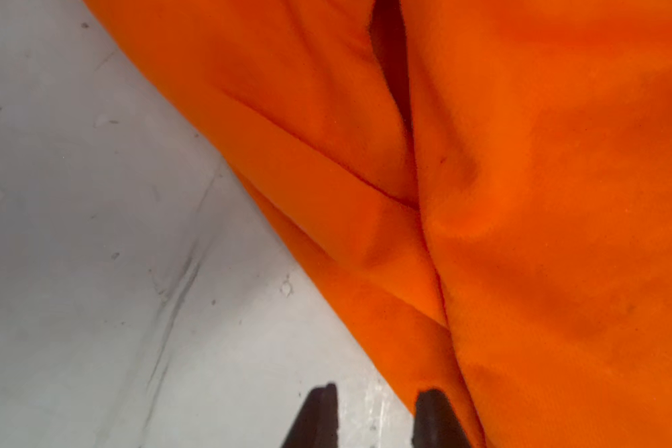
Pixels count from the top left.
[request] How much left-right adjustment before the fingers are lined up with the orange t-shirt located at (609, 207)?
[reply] About 6.3 cm right.
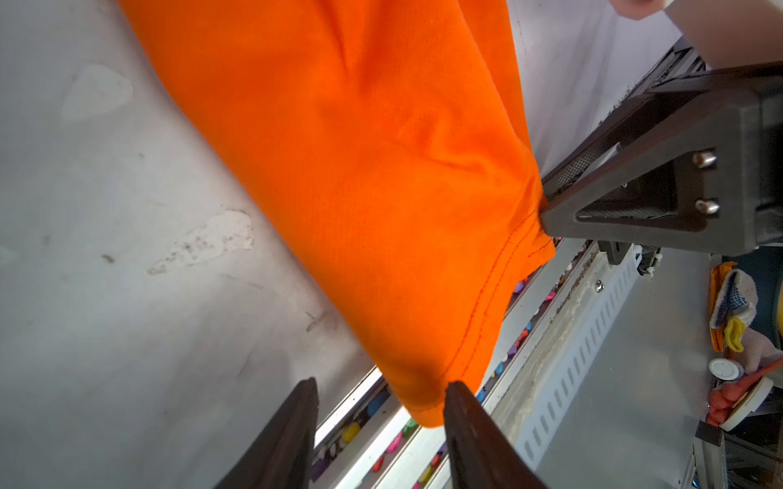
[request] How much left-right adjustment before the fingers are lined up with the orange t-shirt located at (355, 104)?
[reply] About 1.1 cm left.
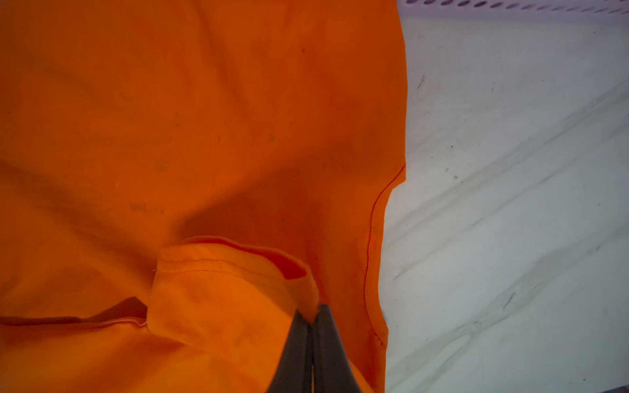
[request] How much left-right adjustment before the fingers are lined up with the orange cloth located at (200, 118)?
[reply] About 9.0 cm left.
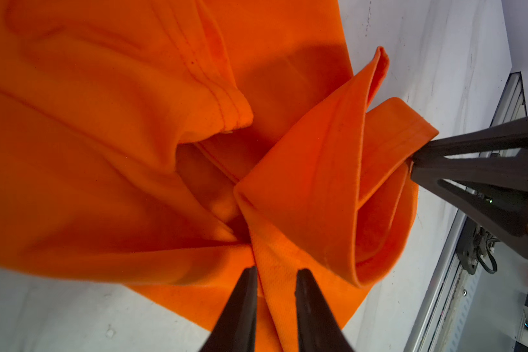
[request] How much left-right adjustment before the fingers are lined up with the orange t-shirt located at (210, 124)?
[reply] About 3.0 cm left.
